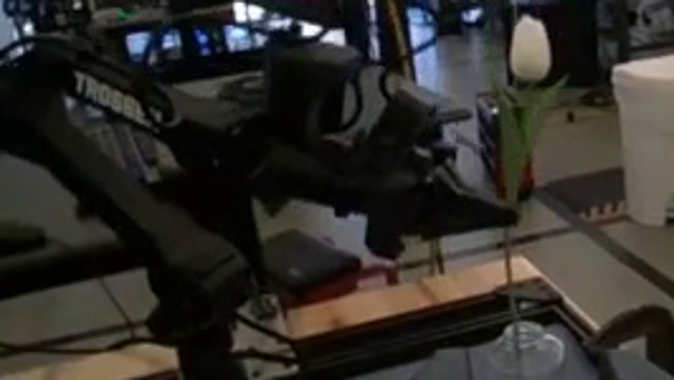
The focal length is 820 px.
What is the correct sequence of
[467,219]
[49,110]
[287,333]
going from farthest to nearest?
1. [287,333]
2. [49,110]
3. [467,219]

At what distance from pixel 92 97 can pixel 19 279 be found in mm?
468

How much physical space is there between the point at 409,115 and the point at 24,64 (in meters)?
0.346

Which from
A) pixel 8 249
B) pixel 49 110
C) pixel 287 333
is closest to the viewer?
pixel 49 110

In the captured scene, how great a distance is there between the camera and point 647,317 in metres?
0.780

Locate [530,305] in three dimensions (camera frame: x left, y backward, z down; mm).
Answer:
(-214, -883, 127)

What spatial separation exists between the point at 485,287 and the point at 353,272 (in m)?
1.464

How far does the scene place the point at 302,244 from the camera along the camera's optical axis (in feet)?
8.283

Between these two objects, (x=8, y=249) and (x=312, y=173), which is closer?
(x=312, y=173)

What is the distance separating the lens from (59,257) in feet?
3.697

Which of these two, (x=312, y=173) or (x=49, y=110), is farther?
(x=49, y=110)

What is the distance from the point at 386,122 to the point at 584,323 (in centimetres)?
33.5

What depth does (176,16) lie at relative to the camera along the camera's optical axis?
3.976 m

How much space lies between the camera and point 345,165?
0.665 metres

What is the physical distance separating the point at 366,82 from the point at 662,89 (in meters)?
2.494

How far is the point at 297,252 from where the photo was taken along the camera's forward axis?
246.6 cm

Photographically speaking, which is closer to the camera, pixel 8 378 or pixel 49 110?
pixel 49 110

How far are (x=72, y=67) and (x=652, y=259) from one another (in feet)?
8.150

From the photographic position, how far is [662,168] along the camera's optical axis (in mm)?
2997

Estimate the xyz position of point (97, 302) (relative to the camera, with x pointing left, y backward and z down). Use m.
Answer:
(0.318, -1.168, 0.155)

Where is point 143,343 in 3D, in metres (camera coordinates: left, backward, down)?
(0.212, -0.954, 0.173)

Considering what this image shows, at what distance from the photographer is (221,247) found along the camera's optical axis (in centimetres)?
80.3

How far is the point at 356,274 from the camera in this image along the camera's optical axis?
2.417 metres
